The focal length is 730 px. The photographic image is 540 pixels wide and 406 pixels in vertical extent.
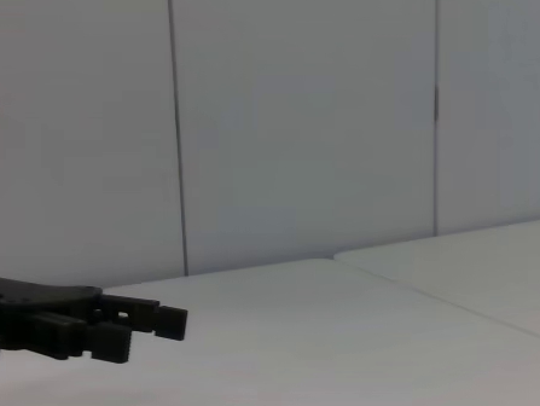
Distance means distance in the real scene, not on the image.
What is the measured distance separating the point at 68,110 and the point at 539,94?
27.23 inches

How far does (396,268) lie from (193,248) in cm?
25.4

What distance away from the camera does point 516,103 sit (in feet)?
3.563

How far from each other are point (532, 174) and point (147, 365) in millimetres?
738

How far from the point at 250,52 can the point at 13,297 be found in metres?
0.539

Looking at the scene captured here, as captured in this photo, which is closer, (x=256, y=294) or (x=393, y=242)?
(x=256, y=294)

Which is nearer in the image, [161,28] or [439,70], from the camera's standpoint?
[161,28]

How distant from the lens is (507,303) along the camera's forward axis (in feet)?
2.499

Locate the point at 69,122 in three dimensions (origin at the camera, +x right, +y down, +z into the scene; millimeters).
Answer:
(-225, -90, 819)

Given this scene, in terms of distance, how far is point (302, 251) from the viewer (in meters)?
0.982

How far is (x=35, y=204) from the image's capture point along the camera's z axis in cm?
82.1

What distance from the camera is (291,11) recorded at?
2.966 feet

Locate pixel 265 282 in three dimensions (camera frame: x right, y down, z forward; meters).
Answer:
(-0.006, 0.095, 0.878)

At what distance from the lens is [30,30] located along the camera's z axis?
2.570 ft

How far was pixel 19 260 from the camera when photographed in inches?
32.54

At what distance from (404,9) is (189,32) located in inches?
11.90

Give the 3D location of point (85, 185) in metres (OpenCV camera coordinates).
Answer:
(-0.212, -0.020, 0.841)

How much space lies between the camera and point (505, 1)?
1.041m

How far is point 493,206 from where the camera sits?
3.640 feet

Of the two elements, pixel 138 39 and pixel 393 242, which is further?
pixel 393 242

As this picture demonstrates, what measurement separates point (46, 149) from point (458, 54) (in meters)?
0.573
